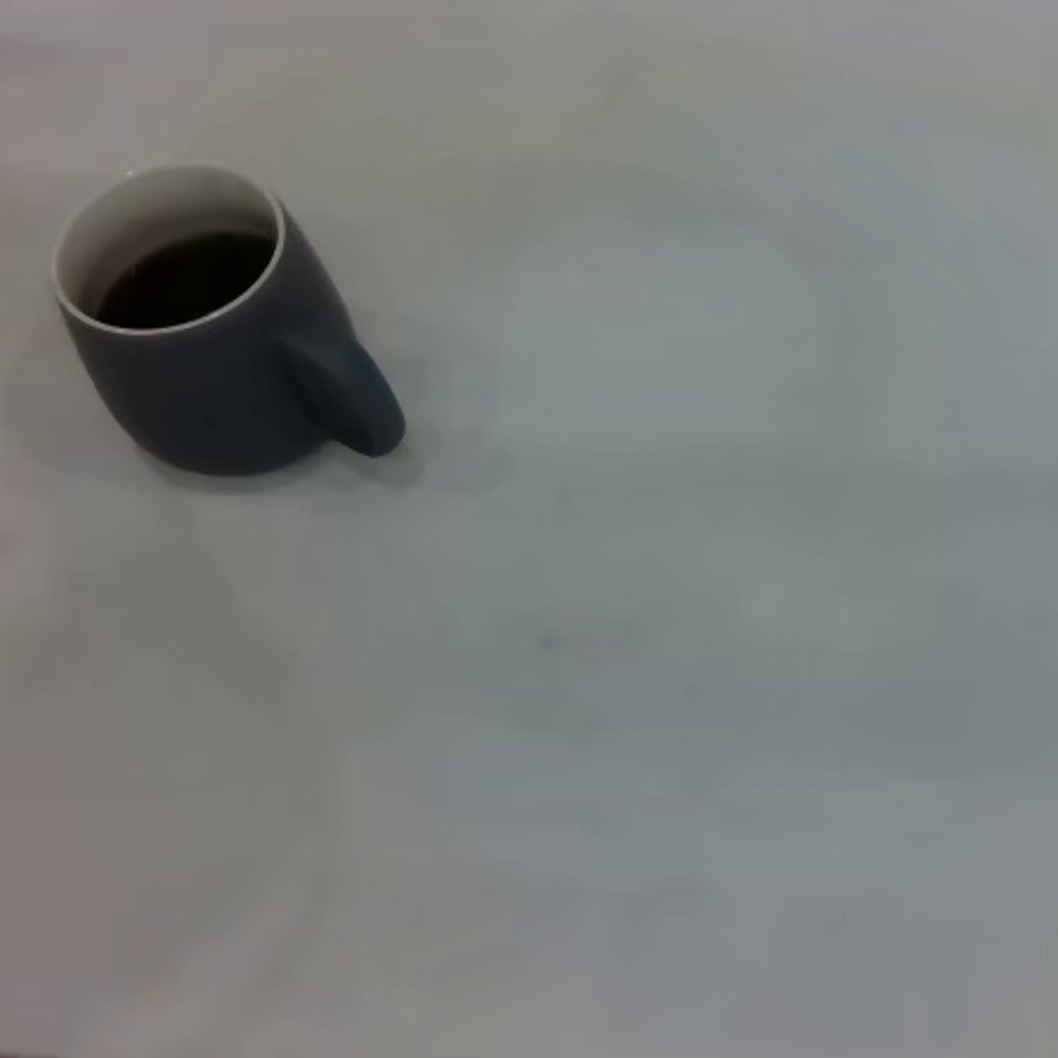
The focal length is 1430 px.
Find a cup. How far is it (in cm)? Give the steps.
Location: (209, 353)
Endpoints: (101, 399), (327, 276)
Size in pixels = √((327 - 101)² + (399 - 276)²) = 257 px
Real size ≈ 9.5 cm
Depth = focal length × real size / size in pixels = 1430 × 9.5 / 257 = 52.9 cm
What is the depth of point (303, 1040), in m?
0.458
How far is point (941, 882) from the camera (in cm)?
48.5
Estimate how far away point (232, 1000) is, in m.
0.464
